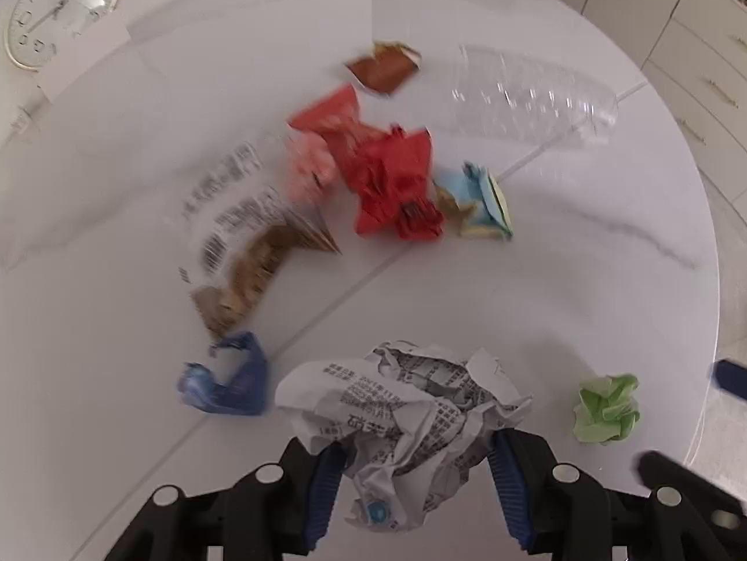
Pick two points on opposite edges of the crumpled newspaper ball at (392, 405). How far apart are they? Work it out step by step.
Real span ≈ 4.7 cm
Edges: (350, 358), (464, 486)
Span in the image = sqrt((464 - 350)^2 + (486 - 358)^2) = 171 px
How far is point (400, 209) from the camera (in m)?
0.177
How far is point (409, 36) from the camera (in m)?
0.289
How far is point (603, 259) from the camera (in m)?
0.218
